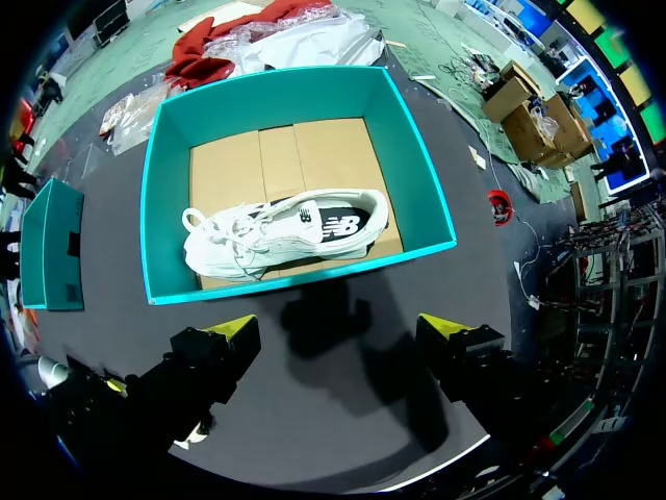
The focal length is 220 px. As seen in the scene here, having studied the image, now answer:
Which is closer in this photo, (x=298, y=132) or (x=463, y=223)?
(x=298, y=132)

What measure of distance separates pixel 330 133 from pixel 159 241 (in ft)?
1.110

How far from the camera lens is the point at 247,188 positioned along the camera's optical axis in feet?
1.127

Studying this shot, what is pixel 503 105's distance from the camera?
1.333m

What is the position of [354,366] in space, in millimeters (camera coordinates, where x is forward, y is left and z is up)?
(328, -32, -211)

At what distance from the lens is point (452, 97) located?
151.8cm

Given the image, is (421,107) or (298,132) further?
(421,107)

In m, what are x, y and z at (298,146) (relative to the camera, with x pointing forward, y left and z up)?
(0.368, 0.067, 0.169)

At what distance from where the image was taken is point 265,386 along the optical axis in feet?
0.983

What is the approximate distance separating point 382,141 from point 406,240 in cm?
17.6

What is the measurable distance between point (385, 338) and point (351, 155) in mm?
327

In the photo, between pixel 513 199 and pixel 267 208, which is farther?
pixel 513 199

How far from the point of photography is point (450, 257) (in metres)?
0.387

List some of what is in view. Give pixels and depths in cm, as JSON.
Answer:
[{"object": "white shoe", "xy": [282, 234], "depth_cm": 24.6}]

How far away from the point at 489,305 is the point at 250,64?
6.271 ft

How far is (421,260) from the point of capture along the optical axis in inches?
14.84

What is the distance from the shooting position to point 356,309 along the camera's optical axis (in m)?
0.345

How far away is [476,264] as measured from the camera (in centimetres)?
39.6
